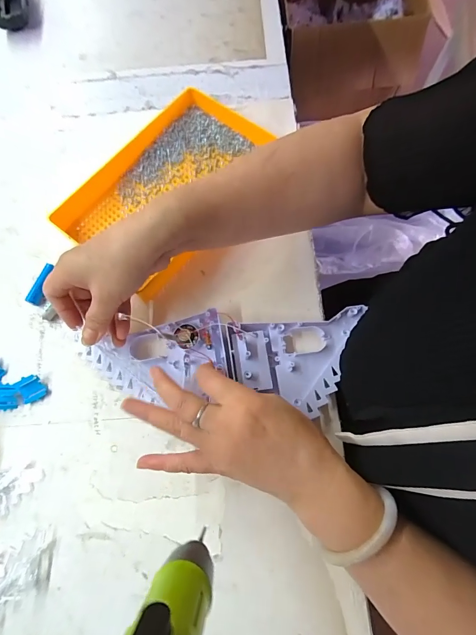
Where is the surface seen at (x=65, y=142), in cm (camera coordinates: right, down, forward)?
(-22.9, -23.0, 44.7)

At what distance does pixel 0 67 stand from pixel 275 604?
761 mm

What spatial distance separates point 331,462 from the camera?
0.836 feet

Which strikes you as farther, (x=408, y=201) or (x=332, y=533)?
(x=408, y=201)

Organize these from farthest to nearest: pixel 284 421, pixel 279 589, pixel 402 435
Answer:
pixel 279 589 → pixel 284 421 → pixel 402 435

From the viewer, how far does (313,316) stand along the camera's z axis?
36.8cm

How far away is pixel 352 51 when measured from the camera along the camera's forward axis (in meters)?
1.081

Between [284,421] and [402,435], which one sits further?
[284,421]

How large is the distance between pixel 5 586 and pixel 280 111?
0.611 metres

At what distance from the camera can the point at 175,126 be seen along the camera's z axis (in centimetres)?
43.0

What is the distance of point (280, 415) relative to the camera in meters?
0.262

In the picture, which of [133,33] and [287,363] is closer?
[287,363]

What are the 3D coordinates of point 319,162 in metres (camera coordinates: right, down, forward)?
(0.067, -0.128, 0.288)

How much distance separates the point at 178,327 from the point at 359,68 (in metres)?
1.205

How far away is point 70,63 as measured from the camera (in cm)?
50.2

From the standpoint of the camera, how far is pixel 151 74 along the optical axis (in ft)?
1.594

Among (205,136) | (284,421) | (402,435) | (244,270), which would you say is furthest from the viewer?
(205,136)

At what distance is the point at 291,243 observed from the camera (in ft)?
1.286

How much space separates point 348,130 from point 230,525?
0.362 m

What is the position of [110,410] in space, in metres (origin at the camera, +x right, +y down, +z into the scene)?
(-0.132, 0.096, 0.342)

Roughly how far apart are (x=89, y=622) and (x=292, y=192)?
0.415 m

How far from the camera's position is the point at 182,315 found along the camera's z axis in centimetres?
38.1

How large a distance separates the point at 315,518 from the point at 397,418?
0.097m
